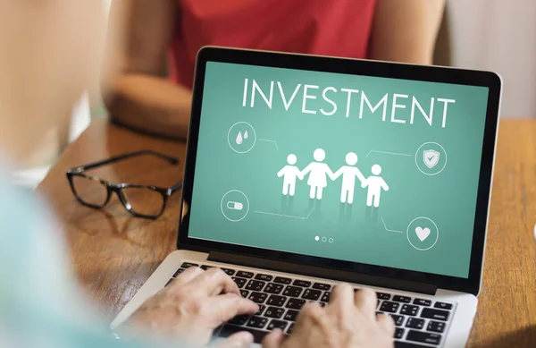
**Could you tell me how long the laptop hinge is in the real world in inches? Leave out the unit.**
9.1

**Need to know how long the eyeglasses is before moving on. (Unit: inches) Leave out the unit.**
5.3

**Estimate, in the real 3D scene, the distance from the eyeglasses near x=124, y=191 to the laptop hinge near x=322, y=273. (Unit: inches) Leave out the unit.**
13.2

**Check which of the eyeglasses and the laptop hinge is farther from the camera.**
eyeglasses

